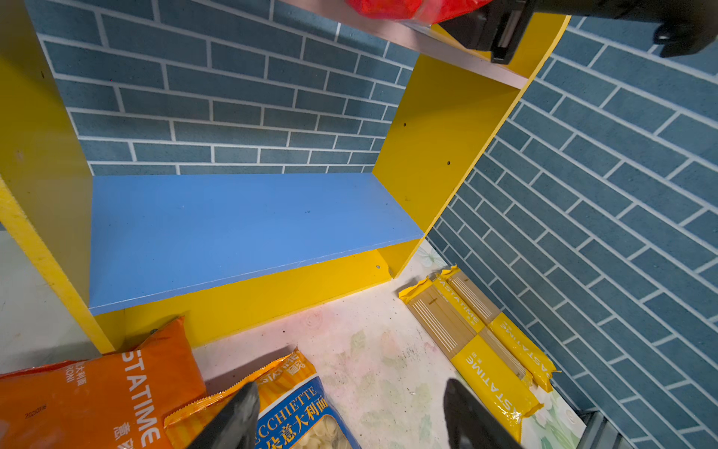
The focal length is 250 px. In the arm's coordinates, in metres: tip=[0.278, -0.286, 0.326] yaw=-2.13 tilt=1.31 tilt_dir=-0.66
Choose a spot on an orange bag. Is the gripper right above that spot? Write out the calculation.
Orange bag: pixel (101, 403)
Where the gripper would land: below the image
Error right in the image ~ -0.170 m
Error up in the image ~ 0.054 m
Image right, in the arm's axes = (cos(yaw), sin(yaw)) = (cos(-2.13), sin(-2.13)) = (-0.531, -0.848)
Image up, in the arm's axes = (-sin(yaw), cos(yaw)) = (0.848, -0.531)
Move = error right * image right + error up * image up = -0.170 * (-0.531, -0.848) + 0.054 * (0.848, -0.531) = (0.136, 0.115) m
New position = tip + move = (0.278, -0.286) + (0.136, 0.115) = (0.414, -0.171) m
Length of the move = sqrt(0.136**2 + 0.115**2) = 0.178 m
Lined up (within 0.02 m)? 0.178 >= 0.02, so no
